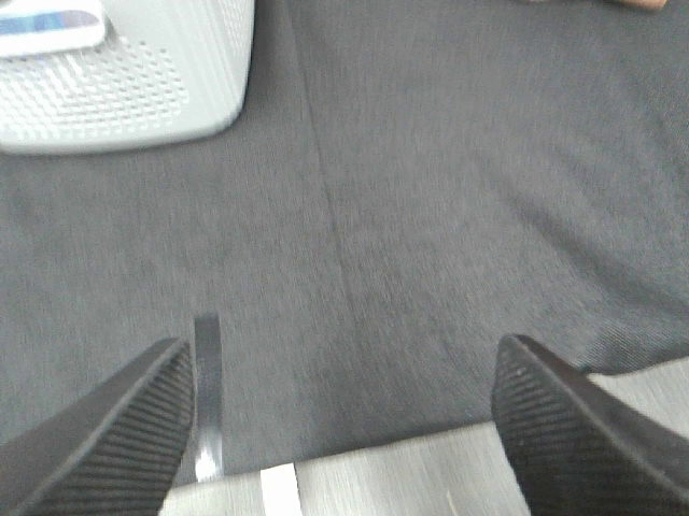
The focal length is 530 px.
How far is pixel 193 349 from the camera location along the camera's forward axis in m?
0.376

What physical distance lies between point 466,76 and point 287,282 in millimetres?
247

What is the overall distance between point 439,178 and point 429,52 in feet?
0.465

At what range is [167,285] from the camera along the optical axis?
40.1 centimetres

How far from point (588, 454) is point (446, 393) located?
0.277 m

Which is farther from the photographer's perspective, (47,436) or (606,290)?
(606,290)

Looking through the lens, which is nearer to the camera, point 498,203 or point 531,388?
point 531,388

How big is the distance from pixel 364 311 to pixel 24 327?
24.9cm

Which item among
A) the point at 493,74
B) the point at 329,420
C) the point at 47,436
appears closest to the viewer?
the point at 47,436

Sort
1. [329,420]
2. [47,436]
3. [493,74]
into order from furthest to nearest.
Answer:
[493,74] > [329,420] > [47,436]

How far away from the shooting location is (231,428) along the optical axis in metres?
0.350

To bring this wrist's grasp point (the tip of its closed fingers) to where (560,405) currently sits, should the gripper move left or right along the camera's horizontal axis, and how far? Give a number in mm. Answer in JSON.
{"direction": "right", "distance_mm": 37}

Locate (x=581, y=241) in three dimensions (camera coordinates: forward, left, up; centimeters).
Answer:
(39.5, -17.7, -0.5)

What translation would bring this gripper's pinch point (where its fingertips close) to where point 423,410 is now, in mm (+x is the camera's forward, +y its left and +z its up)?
(225, -53, -82)

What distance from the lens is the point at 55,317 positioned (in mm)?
394

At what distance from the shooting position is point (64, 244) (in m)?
0.424

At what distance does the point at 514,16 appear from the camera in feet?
1.682

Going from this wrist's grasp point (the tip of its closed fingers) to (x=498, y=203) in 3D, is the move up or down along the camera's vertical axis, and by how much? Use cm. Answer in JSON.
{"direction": "up", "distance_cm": 5.6}

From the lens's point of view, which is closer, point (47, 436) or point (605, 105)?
point (47, 436)

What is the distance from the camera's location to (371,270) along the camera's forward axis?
39.4cm

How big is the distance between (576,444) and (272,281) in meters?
0.323

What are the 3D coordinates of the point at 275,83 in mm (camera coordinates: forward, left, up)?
(491, 62, 140)

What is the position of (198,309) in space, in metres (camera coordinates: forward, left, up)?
(0.390, 0.105, -0.055)

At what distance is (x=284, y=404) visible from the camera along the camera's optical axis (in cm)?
35.3

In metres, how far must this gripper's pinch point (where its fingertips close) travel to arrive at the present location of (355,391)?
0.243

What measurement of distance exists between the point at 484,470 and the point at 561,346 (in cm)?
9.8

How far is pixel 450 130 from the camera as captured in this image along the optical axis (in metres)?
0.449
